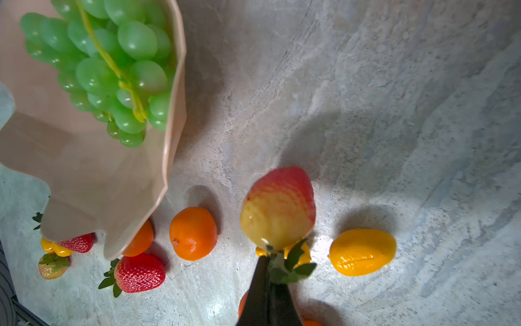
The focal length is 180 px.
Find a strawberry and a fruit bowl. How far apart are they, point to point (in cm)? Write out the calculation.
Strawberry: pixel (53, 265), depth ≈ 29.2 cm
Fruit bowl: pixel (107, 180), depth ≈ 18.0 cm
Difference in the image plane ≈ 22.9 cm
Depth difference = 29.2 − 18.0 = 11.2 cm
Straight-line distance = √(difference in the image plane² + depth difference²) = √(22.9² + 11.2²) = 25.5 cm
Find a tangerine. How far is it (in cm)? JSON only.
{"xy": [192, 225], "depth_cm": 14.7}
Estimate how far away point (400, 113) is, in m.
0.104
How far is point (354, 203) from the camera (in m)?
0.121
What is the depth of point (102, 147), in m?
0.192
